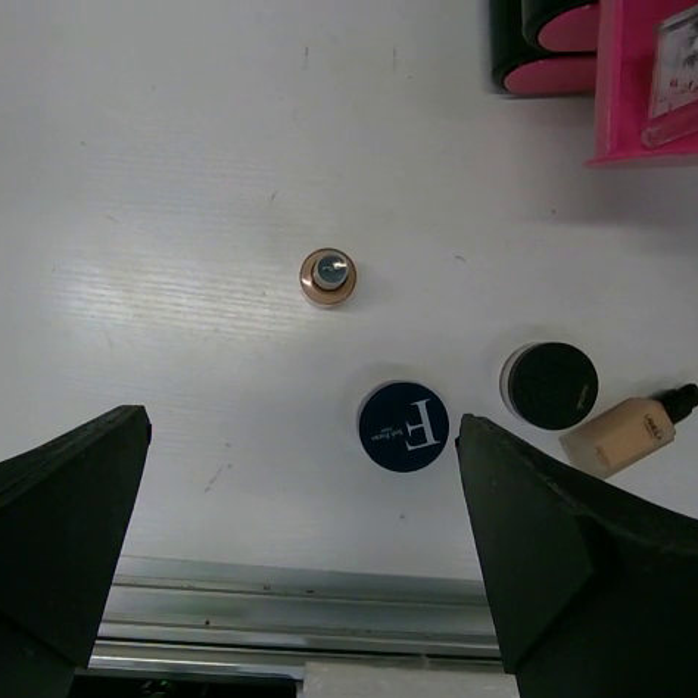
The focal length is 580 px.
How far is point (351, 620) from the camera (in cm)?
44.3
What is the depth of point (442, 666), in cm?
43.2
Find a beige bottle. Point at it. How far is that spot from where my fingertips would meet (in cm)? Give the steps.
Where the fingertips would meet: at (298, 423), depth ≈ 14.9 cm
Beige bottle: at (635, 427), depth ≈ 39.9 cm
Forward = object depth - fingertip depth = 39.9 - 14.9 = 25.0 cm
Right of the fingertips ≈ 22.3 cm
Down from the fingertips ≈ 3.1 cm
Straight-line distance = √(forward² + right² + down²) = √(25.0² + 22.3² + 3.1²) = 33.6 cm
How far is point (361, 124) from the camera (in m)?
0.416
